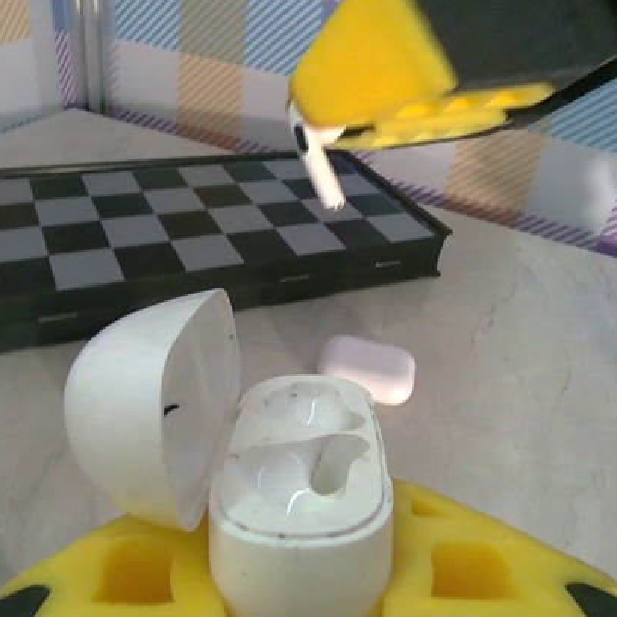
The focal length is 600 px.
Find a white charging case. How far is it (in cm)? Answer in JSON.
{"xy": [284, 461], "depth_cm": 6.9}
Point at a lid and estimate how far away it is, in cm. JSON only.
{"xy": [152, 388], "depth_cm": 5.9}
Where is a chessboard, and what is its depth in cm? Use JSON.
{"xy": [55, 252], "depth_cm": 38.2}
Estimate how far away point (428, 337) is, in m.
0.425
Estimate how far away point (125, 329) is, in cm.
6.9
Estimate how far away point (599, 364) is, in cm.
42.4
